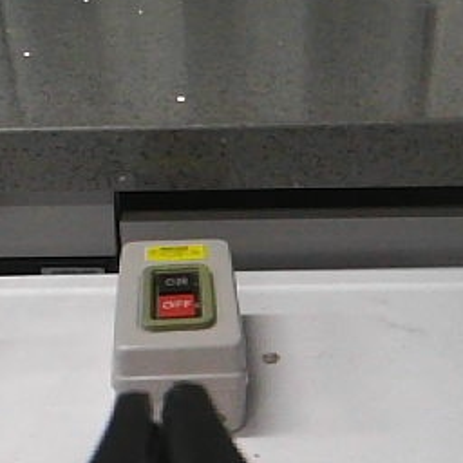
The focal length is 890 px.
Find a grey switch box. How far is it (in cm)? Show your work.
Pixel: (181, 337)
Endpoints: (115, 328), (245, 336)
Apparent size = sqrt((245 - 115)^2 + (336 - 328)^2) = 130 px
True size ≈ 5.7 cm
Distance = focal length * true size / apparent size = 890 * 5.7 / 130 = 39.0 cm
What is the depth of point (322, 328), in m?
0.47
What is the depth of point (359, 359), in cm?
44.8
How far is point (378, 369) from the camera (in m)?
0.44
